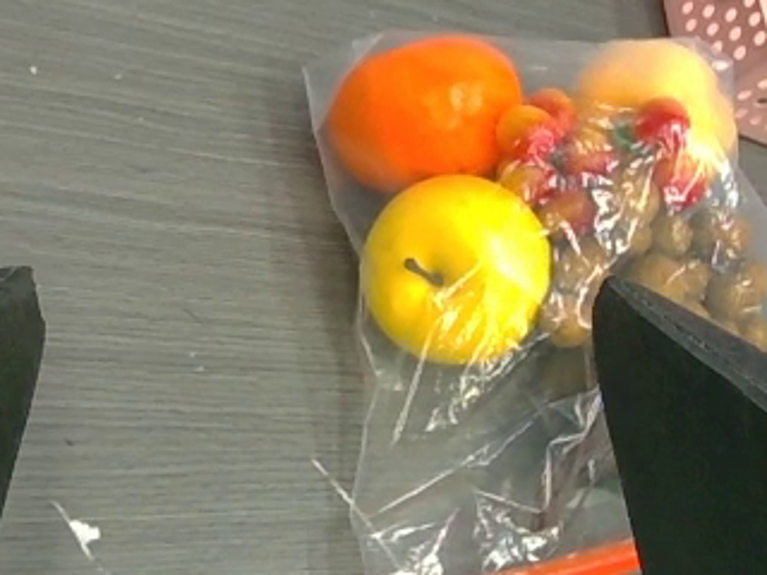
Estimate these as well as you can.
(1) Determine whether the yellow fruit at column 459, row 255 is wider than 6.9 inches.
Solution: No.
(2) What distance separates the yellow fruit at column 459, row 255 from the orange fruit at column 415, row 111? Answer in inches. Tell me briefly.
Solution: Estimated: 2.7 inches.
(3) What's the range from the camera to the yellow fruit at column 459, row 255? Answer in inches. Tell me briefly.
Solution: Approximately 14.6 inches.
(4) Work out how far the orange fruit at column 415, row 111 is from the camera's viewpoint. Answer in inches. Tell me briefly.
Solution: The camera is 15.9 inches from the orange fruit at column 415, row 111.
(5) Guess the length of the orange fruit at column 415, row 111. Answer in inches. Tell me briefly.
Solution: 3.5 inches, roughly.
